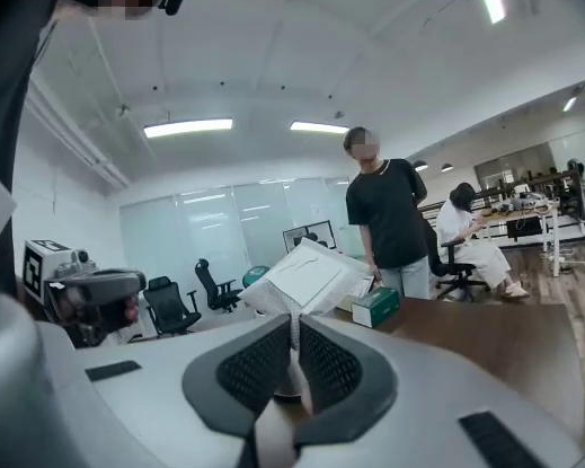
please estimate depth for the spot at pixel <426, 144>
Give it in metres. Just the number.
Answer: 2.64
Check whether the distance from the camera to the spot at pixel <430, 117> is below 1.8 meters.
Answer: no
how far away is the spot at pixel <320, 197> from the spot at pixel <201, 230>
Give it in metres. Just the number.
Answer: 2.74
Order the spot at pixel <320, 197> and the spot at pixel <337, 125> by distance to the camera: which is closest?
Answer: spot at pixel <337, 125>
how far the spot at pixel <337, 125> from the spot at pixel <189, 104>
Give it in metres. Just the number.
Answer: 2.63
